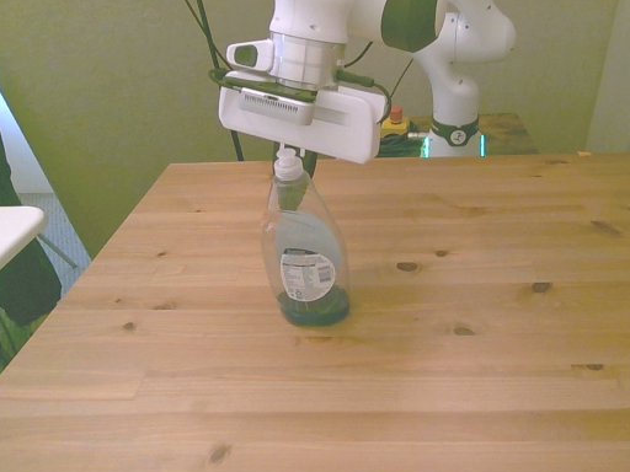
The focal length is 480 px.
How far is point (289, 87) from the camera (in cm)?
53.9
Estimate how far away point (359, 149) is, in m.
0.54
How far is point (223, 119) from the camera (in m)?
0.58
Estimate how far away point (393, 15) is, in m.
0.54
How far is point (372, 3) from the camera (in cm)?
54.6
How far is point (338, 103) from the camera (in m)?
0.53
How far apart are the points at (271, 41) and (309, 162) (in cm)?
14.7
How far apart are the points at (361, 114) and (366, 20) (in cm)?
11.9
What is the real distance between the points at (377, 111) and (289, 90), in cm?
9.9
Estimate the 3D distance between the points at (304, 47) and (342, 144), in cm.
11.2
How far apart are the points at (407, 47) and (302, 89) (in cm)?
13.6
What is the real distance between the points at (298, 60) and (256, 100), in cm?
8.9
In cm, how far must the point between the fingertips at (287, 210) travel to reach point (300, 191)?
3.5
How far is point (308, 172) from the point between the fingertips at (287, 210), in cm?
6.0
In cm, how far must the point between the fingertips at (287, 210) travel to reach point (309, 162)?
7.5
